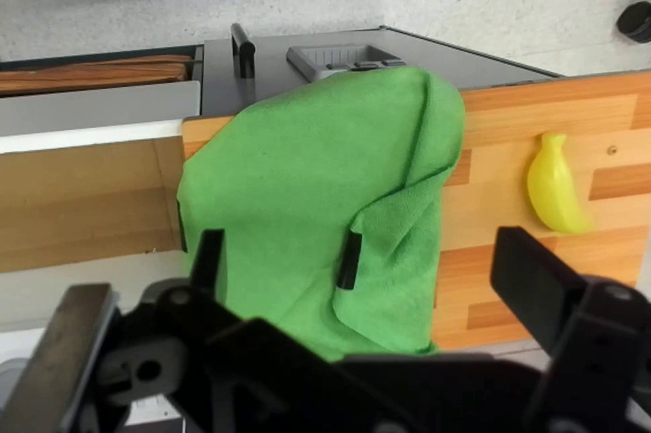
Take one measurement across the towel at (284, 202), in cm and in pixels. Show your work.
True size ≈ 20.8 cm
Edges: (179, 189), (439, 222)
Apparent size = √((439 - 179)² + (222 - 189)²) = 262 px
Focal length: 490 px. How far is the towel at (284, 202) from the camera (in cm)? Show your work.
Depth = focal length · true size / apparent size = 490 · 20.8 / 262 = 38.9 cm
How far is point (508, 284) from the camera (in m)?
0.153
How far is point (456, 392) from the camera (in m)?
0.087
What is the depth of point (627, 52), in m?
0.945
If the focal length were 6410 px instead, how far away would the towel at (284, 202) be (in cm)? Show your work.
Depth = focal length · true size / apparent size = 6410 · 20.8 / 262 = 508.9 cm
